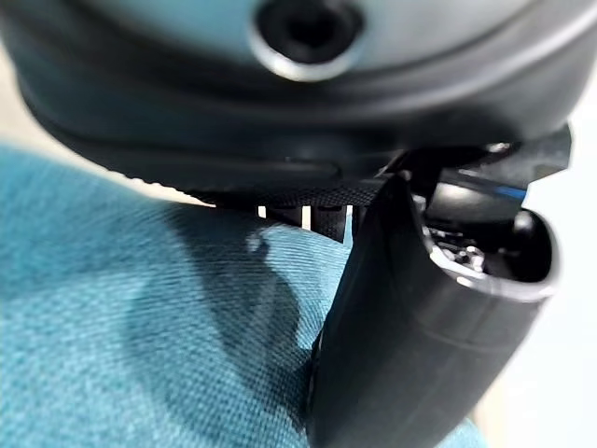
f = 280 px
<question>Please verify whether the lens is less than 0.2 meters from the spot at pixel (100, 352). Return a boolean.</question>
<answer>true</answer>
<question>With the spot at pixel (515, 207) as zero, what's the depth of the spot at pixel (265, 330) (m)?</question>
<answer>The spot at pixel (265, 330) sits 0.022 meters further back.</answer>
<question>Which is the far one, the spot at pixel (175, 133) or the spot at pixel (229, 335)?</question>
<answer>I'd go with the spot at pixel (229, 335).</answer>
